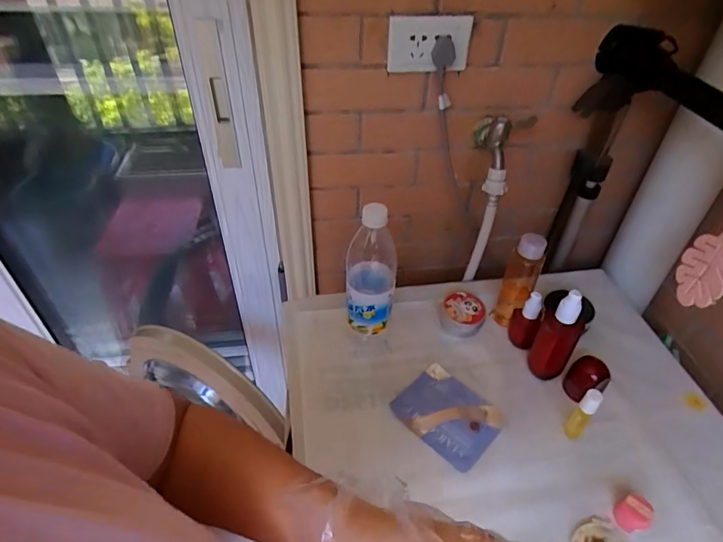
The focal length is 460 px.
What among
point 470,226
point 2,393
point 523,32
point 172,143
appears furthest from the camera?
point 172,143

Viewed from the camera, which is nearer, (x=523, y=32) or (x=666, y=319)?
(x=523, y=32)

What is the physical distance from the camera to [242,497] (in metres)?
0.304

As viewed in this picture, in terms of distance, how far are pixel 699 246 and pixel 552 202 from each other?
0.385 m

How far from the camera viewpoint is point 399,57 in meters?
0.693

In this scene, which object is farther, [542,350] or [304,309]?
[304,309]

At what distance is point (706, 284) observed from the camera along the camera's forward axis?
54.5 centimetres

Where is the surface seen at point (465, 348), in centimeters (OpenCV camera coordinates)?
(16.0, 11.9, 69.7)

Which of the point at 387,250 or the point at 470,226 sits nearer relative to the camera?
the point at 387,250

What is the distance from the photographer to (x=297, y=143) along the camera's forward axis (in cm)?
79.6

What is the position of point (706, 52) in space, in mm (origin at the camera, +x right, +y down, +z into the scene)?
(525, -332, 682)

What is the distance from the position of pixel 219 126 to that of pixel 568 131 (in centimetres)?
61.7

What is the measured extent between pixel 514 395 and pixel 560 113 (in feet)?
1.615

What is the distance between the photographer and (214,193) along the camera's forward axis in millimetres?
916

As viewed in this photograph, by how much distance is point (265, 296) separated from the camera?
1107 mm

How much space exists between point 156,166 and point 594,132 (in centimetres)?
229.8

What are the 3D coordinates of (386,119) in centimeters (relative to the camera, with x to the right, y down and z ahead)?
(4.2, -25.1, 75.2)

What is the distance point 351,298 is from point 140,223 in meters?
1.129

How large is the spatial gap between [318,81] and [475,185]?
35.1 cm

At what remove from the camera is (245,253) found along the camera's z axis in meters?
1.026

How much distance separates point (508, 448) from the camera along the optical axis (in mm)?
574

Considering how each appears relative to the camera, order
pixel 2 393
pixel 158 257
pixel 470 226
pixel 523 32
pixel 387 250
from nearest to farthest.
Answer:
1. pixel 2 393
2. pixel 387 250
3. pixel 523 32
4. pixel 470 226
5. pixel 158 257

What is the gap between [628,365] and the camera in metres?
0.671
